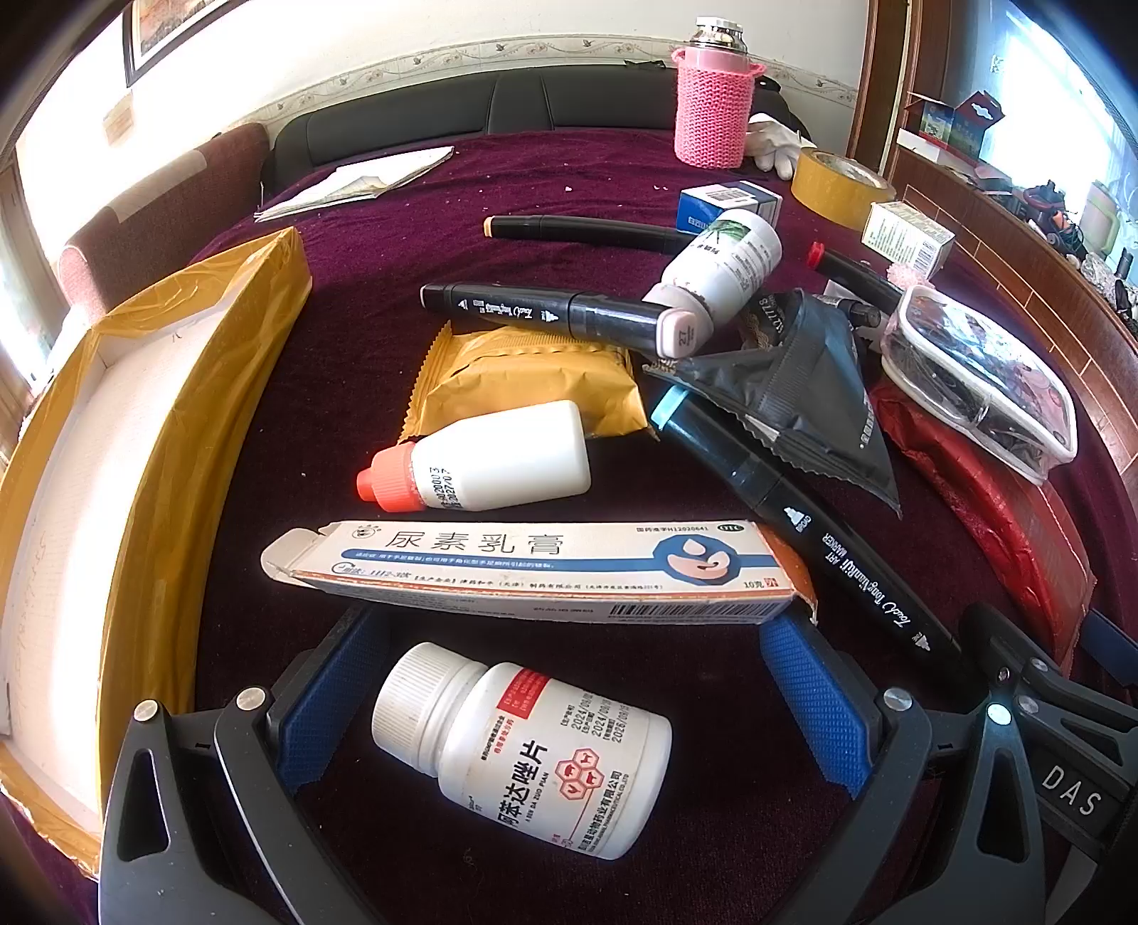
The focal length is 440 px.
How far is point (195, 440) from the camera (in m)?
0.11
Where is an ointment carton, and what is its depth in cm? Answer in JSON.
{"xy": [539, 570], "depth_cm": 9.0}
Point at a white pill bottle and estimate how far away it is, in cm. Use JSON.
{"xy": [525, 748], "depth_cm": 6.9}
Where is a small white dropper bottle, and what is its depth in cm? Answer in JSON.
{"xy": [483, 455], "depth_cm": 11.3}
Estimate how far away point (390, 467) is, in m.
0.12
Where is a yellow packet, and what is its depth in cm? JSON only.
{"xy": [525, 386], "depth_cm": 12.6}
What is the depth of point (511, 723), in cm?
7.2
